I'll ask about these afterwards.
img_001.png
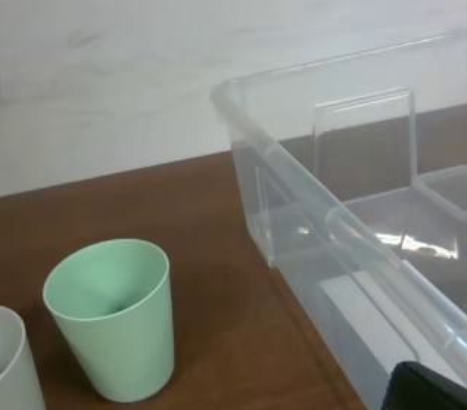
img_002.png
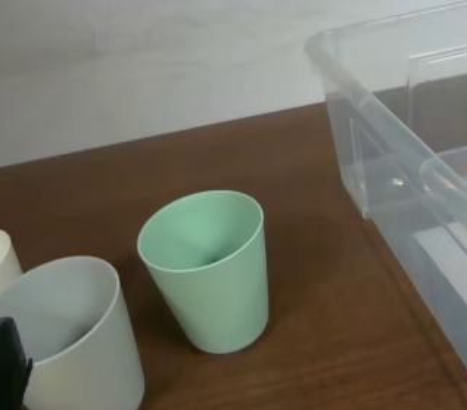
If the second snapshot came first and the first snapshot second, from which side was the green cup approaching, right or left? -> right
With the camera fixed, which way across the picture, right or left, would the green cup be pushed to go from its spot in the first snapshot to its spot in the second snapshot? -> right
